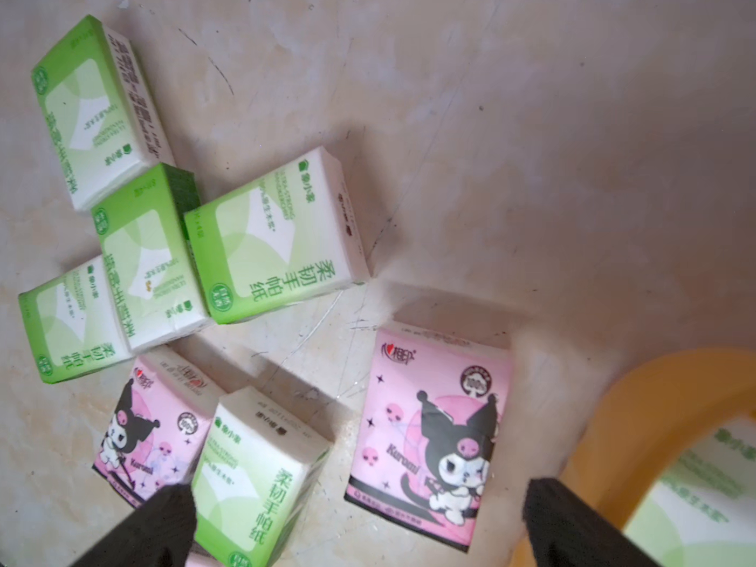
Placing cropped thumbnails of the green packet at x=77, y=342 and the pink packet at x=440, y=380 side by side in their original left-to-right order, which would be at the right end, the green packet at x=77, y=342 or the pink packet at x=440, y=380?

The pink packet.

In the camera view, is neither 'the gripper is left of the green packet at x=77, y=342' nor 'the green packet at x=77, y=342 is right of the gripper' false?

No.

